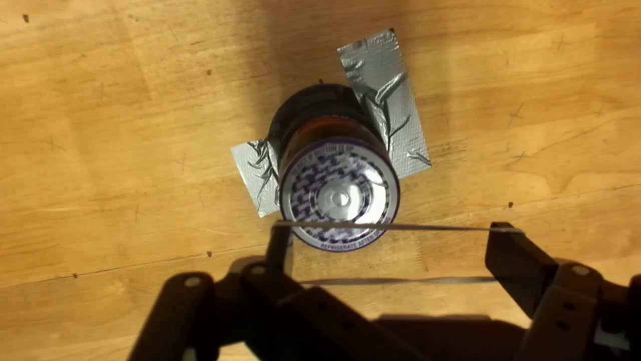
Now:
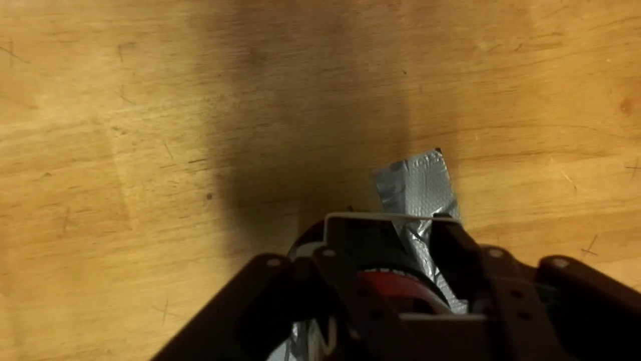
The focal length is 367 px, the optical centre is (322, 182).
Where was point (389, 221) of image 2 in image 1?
[352, 91]
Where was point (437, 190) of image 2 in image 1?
[391, 65]
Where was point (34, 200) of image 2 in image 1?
[76, 77]
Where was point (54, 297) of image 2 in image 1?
[100, 152]
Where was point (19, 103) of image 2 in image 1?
out of view
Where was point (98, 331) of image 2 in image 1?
[135, 178]
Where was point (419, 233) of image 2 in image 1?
[377, 101]
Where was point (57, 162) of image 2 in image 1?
[89, 45]
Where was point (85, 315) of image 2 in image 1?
[125, 166]
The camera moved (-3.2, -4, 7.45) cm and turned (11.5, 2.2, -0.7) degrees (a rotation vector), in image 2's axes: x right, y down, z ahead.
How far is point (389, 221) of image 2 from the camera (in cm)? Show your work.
Match in image 1: (352, 91)
Lens distortion: small
Without the rotation = (352, 91) rotated by (-11.5, -2.2, 0.7) degrees = (338, 167)
Parallax in y = 167 - 221 = -54 px
Pixels from centre = 167 - 182 = -15 px
Depth = (focal length · move down - pixels from centre · move ahead) / parallax = (367 · (-4) - (-15) · 7.45) / (-54) = (-1468 - (-111.75)) / (-54) = -1356.25 / (-54) = 25.1 cm
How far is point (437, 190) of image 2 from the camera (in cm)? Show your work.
Match in image 1: (391, 65)
Lens distortion: small
Without the rotation = (391, 65) rotated by (-11.5, -2.2, 0.7) degrees = (375, 143)
Parallax in x = 375 - 437 = -62 px
Pixels from centre = 375 - 322 = 53 px
Depth = (focal length · move right - pixels from centre · move ahead) / parallax = (367 · (-3.2) - 53 · 7.45) / (-62) = (-1174.4 - 394.85) / (-62) = -1569.25 / (-62) = 25.3 cm
